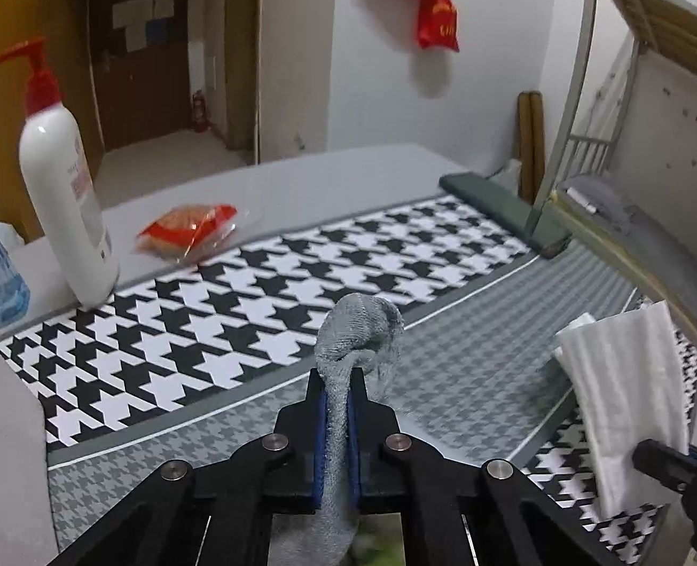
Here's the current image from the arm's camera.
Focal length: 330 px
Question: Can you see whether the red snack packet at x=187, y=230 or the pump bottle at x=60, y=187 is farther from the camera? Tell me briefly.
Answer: The red snack packet, by depth.

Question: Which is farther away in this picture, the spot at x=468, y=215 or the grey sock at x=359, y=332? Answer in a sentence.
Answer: The more distant is the spot at x=468, y=215.

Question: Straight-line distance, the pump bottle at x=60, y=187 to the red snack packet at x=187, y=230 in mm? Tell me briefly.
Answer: About 110 millimetres apart.

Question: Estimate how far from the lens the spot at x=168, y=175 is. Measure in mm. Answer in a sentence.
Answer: The spot at x=168, y=175 sits about 2111 millimetres away.

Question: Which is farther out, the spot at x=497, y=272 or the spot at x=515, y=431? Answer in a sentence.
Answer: The spot at x=497, y=272 is further.

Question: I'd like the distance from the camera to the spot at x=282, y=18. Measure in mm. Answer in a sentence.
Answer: The depth is 1171 millimetres.

